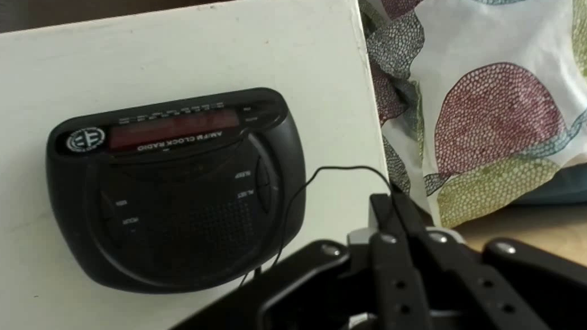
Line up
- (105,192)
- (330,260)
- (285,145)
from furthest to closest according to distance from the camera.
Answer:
(285,145), (105,192), (330,260)

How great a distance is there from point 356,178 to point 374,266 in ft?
0.61

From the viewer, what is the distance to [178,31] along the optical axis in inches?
10.05

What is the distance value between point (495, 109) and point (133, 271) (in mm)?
307

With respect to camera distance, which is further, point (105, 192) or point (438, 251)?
point (105, 192)

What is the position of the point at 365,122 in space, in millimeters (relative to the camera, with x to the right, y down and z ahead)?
(50, -30, 287)

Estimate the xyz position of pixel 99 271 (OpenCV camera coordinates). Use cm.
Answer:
(-10.2, 5.6, 22.3)

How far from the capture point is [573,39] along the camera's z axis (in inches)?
12.94

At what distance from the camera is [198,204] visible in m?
0.22

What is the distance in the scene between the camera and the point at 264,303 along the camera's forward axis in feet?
0.32

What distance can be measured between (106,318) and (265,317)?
0.698ft

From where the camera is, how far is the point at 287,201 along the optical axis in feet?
0.78

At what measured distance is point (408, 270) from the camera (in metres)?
0.10

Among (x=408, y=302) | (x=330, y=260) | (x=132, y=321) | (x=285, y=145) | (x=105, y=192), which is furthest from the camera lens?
(x=132, y=321)

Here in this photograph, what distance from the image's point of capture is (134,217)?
0.22 metres

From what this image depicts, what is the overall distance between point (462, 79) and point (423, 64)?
43 millimetres

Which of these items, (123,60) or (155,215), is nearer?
(155,215)

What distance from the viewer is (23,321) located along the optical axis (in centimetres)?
25.6

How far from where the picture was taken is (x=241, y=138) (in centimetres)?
22.7

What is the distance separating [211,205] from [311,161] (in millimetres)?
84

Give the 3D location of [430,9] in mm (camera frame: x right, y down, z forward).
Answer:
(130, -148, 387)

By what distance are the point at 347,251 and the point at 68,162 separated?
0.533ft
